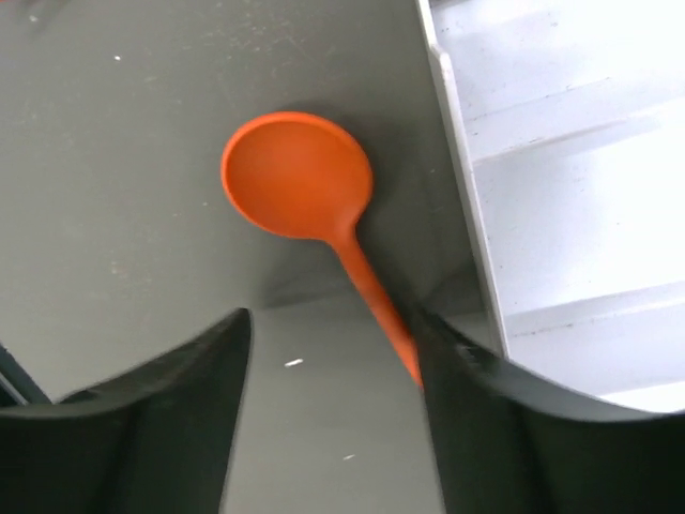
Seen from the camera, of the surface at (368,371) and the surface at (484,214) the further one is the surface at (368,371).
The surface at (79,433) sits 5.1 cm from the camera.
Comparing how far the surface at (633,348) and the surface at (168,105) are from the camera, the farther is the surface at (633,348).
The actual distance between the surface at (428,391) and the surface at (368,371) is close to 4.3 cm.
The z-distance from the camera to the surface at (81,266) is 15.3 cm.
